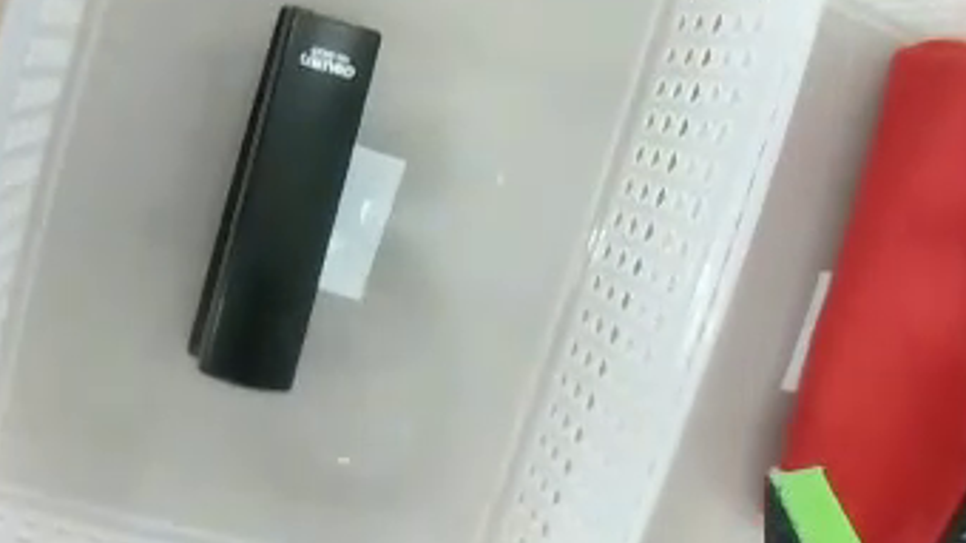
Q1. What is the longest dimension of the stapler near 285,197?
a: 4 in
b: 7 in
c: 3 in
A1. a: 4 in

Q2. Estimate depth: the pouch near 936,299.
a: 13 in
b: 4 in
c: 7 in
A2. a: 13 in

Q3. Compute the depth of the stapler near 285,197 in camera coordinates.
a: 105 in
b: 50 in
c: 24 in
d: 11 in
A3. d: 11 in

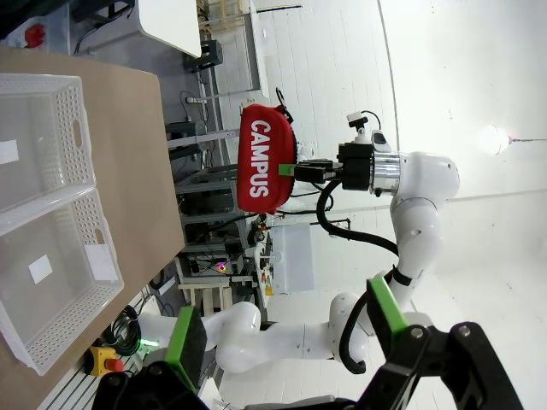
Q4. What is the longest dimension of the held pouch near 264,158?
a: 15 in
b: 4 in
c: 28 in
d: 8 in
A4. d: 8 in

Q5. Estimate depth: the held pouch near 264,158.
a: 13 in
b: 23 in
c: 41 in
A5. b: 23 in

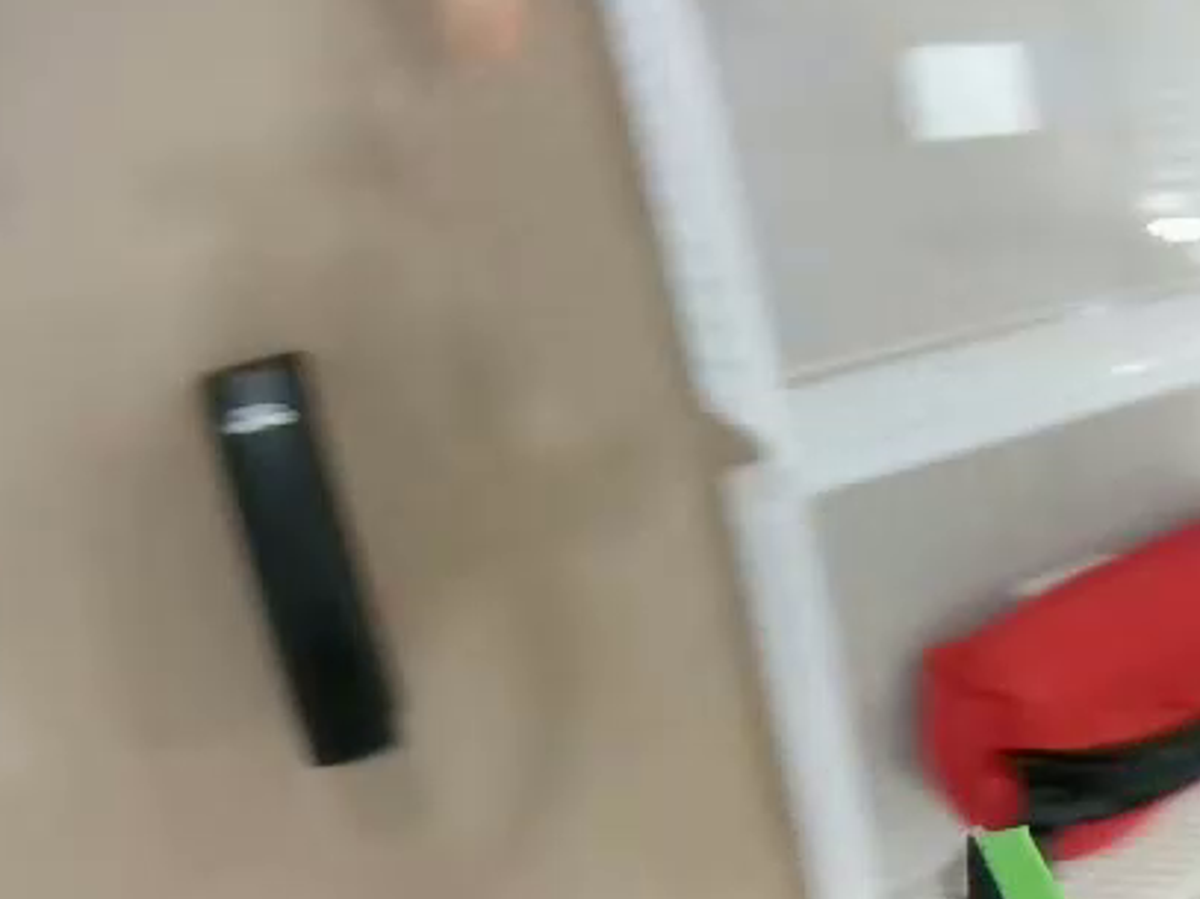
Q6. What is the longest dimension of the black stapler near 302,564?
a: 2 in
b: 3 in
c: 7 in
d: 4 in
A6. d: 4 in

Q7. Estimate depth: the black stapler near 302,564.
a: 5 in
b: 7 in
c: 11 in
d: 3 in
A7. c: 11 in

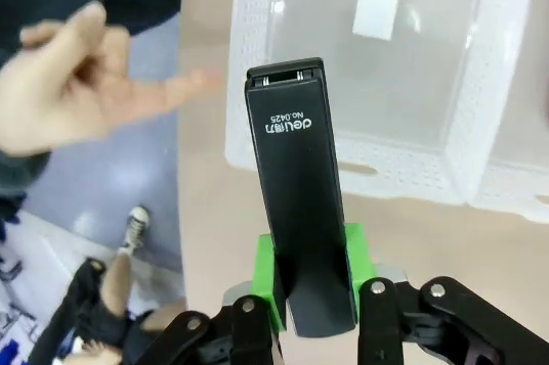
Q8. Estimate depth: the small white label near 376,9.
a: 18 in
b: 12 in
A8. b: 12 in

